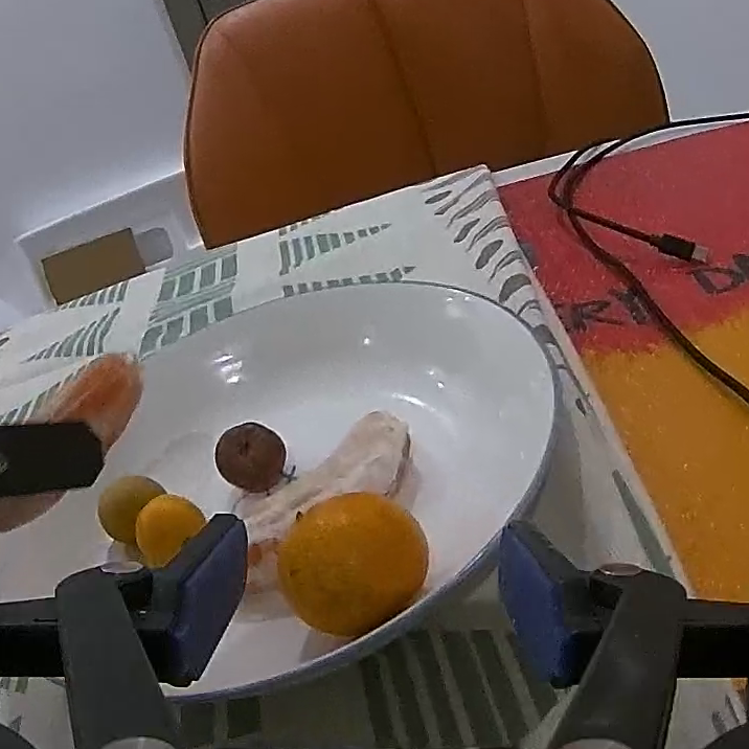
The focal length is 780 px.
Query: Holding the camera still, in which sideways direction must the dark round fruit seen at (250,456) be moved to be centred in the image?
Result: Right
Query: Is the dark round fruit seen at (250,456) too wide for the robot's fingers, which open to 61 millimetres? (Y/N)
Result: N
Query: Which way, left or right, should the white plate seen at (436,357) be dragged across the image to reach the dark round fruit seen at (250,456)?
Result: Left
